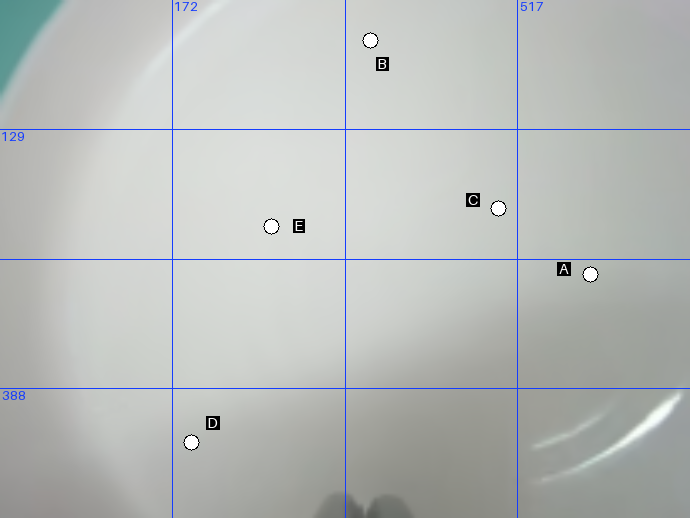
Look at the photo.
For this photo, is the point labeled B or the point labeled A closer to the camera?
The point labeled A
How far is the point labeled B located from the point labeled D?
~9.1 cm
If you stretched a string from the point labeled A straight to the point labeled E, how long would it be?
~6.3 cm
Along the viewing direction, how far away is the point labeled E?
~14.5 cm
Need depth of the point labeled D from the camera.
~13.2 cm
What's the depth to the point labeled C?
~14.0 cm
